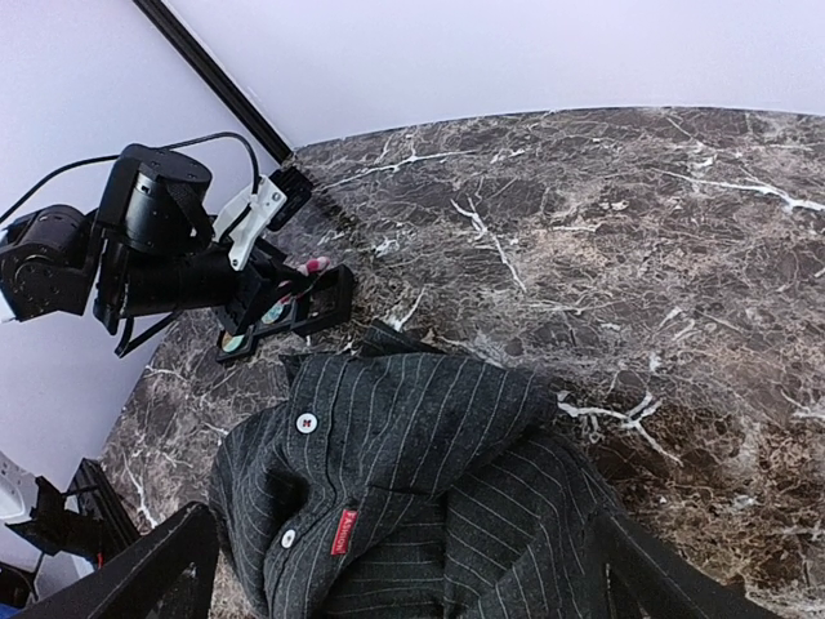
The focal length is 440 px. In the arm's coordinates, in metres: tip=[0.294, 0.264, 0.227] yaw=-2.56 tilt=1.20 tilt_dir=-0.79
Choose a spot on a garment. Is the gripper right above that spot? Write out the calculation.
Garment: at (414, 486)
Spot straight below the gripper: (531, 574)
Offset right in the picture ≈ -0.040 m
Offset up in the picture ≈ 0.043 m
Picture right, in the arm's axes = (cos(yaw), sin(yaw)) = (cos(-2.56), sin(-2.56)) = (-0.836, -0.549)
Picture up, in the arm's axes = (-sin(yaw), cos(yaw)) = (0.549, -0.836)
Move = offset right × picture right + offset up × picture up = -0.040 × (-0.836, -0.549) + 0.043 × (0.549, -0.836) = (0.057, -0.014) m
Goal = tip + move = (0.294, 0.264) + (0.057, -0.014) = (0.351, 0.250) m
Length of the move = √(0.057² + (-0.014)²) = 0.059 m
Lined up (within 0.02 m)? 0.059 ≥ 0.02, so no
